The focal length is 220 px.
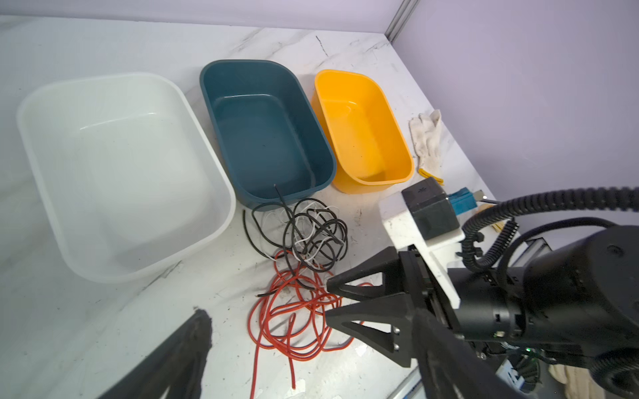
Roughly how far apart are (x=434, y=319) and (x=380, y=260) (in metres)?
0.14

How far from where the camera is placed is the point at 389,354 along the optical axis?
195mm

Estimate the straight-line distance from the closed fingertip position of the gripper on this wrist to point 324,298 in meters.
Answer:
0.26

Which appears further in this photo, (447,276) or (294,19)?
(294,19)

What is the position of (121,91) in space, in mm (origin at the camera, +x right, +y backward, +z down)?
(-262, -307, -134)

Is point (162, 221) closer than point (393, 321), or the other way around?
point (393, 321)

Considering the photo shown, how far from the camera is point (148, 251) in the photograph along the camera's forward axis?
0.927 ft

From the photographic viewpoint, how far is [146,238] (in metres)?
0.29

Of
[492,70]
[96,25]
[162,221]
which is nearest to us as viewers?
[162,221]

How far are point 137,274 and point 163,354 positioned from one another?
19.6 centimetres

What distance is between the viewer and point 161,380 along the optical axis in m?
0.07

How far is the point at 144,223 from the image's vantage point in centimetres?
29.3

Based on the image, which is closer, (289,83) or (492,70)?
(289,83)

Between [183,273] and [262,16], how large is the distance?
22.13 inches

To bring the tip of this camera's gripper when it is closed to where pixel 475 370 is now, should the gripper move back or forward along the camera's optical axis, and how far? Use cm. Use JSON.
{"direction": "back", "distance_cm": 3.1}

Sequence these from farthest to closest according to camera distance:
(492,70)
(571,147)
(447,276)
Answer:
(492,70)
(571,147)
(447,276)

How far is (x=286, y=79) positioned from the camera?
1.359ft

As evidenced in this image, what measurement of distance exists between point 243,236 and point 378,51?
2.126ft

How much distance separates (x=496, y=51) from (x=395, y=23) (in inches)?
12.55

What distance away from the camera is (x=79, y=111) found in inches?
11.46

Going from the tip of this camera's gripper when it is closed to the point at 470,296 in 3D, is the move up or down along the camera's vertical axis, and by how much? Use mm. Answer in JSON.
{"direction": "down", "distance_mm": 26}

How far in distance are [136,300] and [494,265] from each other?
37.3 cm

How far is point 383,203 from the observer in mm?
174

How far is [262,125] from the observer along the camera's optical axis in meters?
0.42

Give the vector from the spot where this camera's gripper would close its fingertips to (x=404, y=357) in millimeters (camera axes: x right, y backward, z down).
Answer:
(78, -97, 78)

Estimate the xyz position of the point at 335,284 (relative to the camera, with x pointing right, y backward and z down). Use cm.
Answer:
(2.3, -23.8, 8.7)

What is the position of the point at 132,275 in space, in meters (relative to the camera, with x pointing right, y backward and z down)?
(-0.176, -0.218, 0.072)
